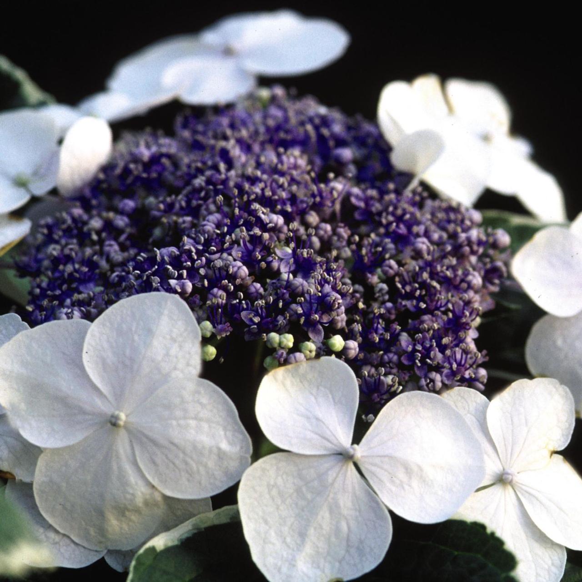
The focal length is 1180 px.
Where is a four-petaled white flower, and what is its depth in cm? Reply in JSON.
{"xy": [218, 61], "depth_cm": 25.2}
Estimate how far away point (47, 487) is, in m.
0.173
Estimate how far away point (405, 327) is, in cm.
18.7
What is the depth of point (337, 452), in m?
0.172
